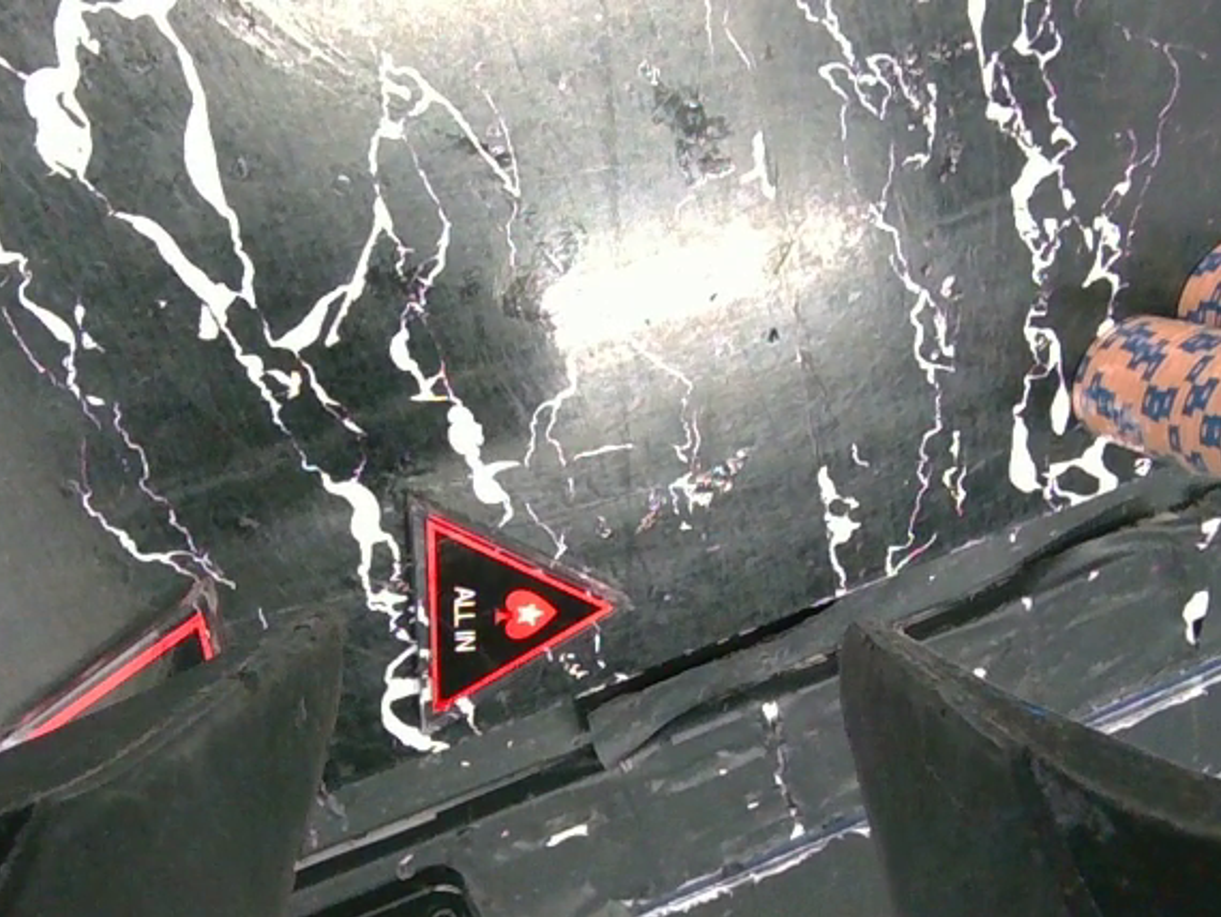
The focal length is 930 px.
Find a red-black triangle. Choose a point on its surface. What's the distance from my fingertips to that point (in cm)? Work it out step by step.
Where the fingertips would meet: at (585, 633), depth ≈ 14.9 cm
Red-black triangle: at (506, 605), depth ≈ 25.6 cm
Ahead = object depth − fingertip depth = 25.6 − 14.9 = 10.7 cm
Right of the fingertips ≈ -2.3 cm
Down from the fingertips ≈ 0.5 cm
Distance = √(ahead² + right² + down²) = √(10.7² + (-2.3)² + 0.5²) = 11.0 cm
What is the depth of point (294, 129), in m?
0.206
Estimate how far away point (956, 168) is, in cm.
24.8
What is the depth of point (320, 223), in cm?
21.4
